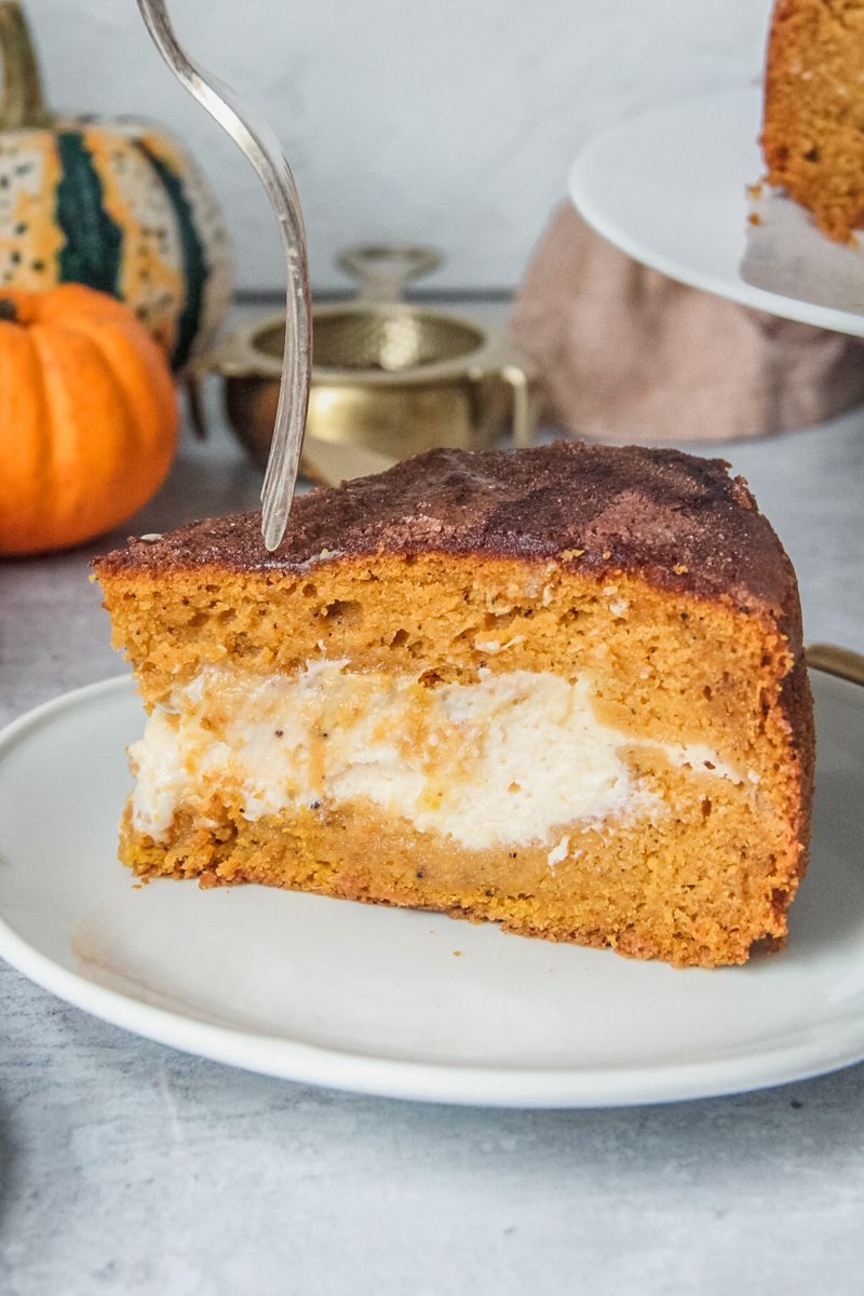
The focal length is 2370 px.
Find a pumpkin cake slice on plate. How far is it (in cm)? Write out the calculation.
Pixel: (485, 698)
Edge pixels: (137, 672), (811, 724)
Size in the image = √((811 − 137)² + (724 − 672)²) = 676 px
True size ≈ 10.4 cm
Depth = focal length × true size ÷ size in the image = 2370 × 10.4 ÷ 676 = 36.5 cm
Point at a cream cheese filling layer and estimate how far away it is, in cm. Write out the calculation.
Pixel: (394, 750)
Edge pixels: (135, 744), (741, 780)
Size in the image = √((741 − 135)² + (780 − 744)²) = 607 px
True size ≈ 9.5 cm
Depth = focal length × true size ÷ size in the image = 2370 × 9.5 ÷ 607 = 37.1 cm
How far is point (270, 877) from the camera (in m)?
0.378
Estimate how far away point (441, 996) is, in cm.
34.2
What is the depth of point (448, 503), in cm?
36.5
